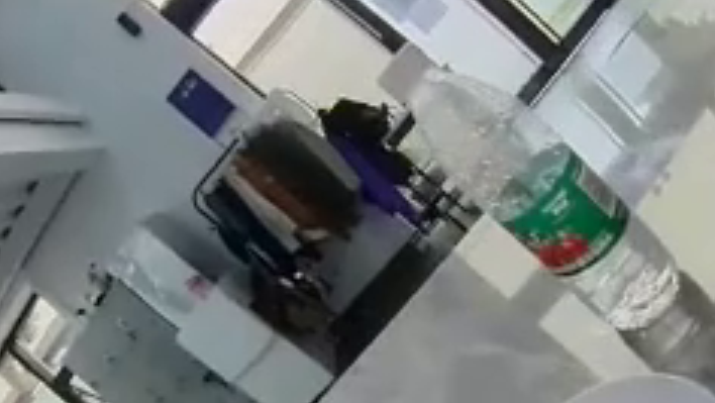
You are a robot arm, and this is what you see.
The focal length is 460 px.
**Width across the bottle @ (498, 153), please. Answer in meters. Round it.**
Close to 0.06 meters.

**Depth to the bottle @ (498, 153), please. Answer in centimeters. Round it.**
Maybe 25 centimeters.

